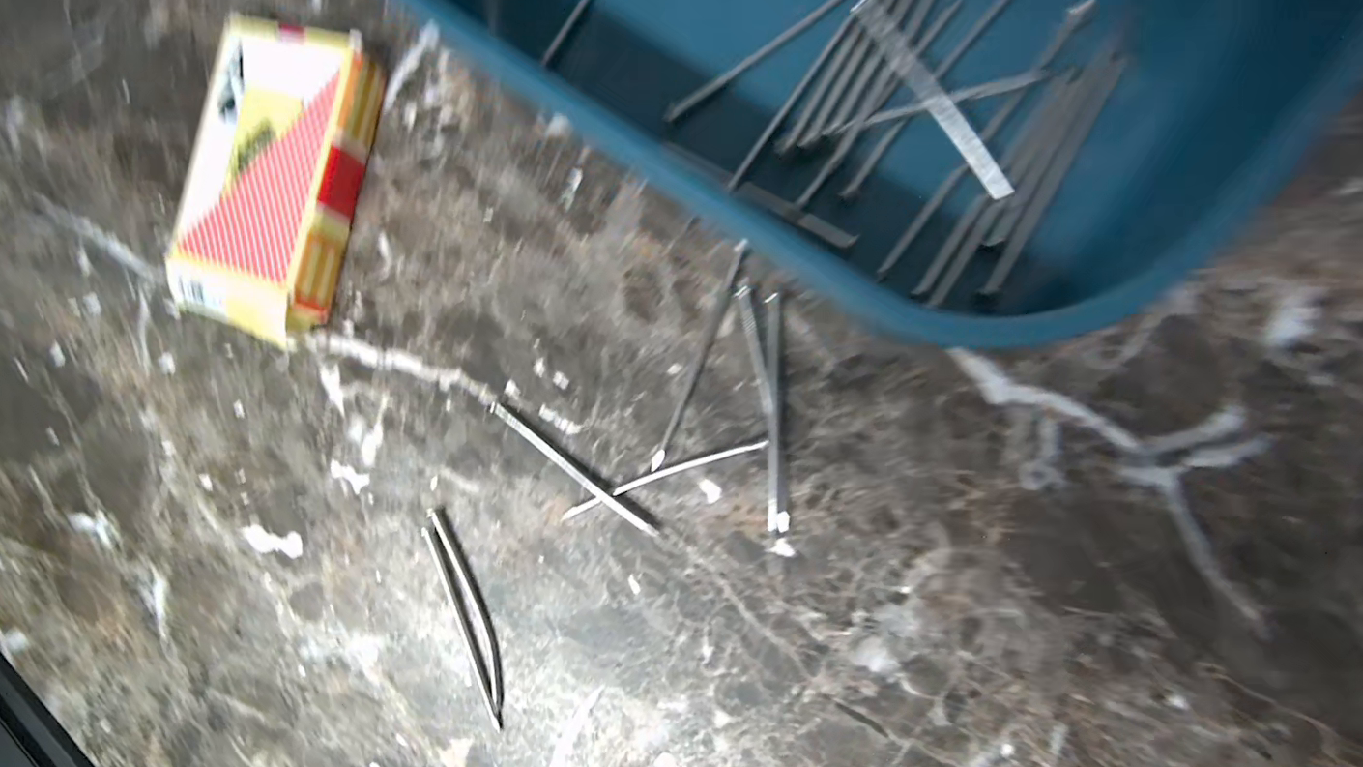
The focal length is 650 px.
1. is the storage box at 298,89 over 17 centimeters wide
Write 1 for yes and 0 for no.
0
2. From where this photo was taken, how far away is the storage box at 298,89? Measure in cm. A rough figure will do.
25 centimeters
